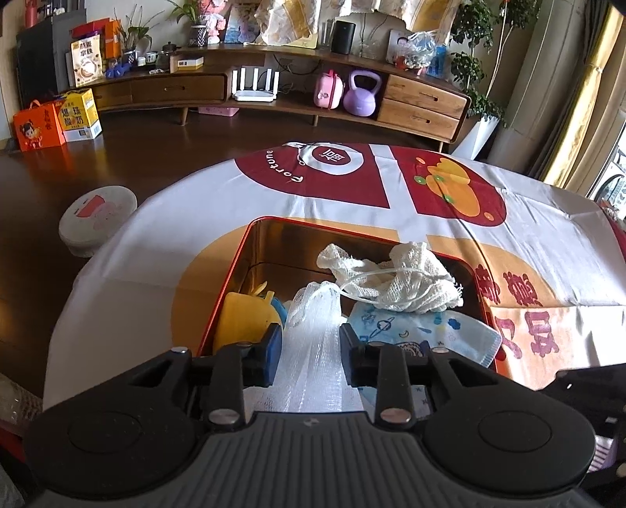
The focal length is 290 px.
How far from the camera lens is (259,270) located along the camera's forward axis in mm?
250

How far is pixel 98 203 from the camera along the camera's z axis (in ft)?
2.339

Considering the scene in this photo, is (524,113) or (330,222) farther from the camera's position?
(524,113)

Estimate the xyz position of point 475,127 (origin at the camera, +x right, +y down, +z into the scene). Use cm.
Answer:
(100.3, -80.6, 143.4)

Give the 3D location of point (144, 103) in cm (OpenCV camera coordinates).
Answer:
(-95.1, -90.5, 131.3)

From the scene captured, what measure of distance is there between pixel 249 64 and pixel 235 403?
1.724m

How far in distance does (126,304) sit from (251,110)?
1.792 meters

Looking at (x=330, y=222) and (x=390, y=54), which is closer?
(x=330, y=222)

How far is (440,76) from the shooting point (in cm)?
145.2

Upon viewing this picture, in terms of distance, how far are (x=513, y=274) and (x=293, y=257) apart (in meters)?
0.286

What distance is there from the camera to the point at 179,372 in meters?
0.076

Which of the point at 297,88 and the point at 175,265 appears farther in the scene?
the point at 297,88

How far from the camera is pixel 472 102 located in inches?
52.36

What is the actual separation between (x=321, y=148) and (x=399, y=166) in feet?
0.416

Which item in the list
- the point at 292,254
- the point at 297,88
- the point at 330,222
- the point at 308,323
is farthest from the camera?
the point at 297,88

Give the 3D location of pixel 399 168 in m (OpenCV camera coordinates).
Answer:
(0.141, -0.146, 0.433)

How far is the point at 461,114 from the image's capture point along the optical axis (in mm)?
1388

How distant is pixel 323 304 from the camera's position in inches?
6.15

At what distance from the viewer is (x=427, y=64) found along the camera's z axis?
1.285 m

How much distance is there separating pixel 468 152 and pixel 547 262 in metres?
1.568

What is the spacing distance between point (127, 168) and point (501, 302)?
150.5 centimetres

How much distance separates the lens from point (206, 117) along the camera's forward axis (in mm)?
1559

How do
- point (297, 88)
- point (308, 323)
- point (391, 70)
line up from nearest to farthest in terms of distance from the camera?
point (308, 323) < point (391, 70) < point (297, 88)
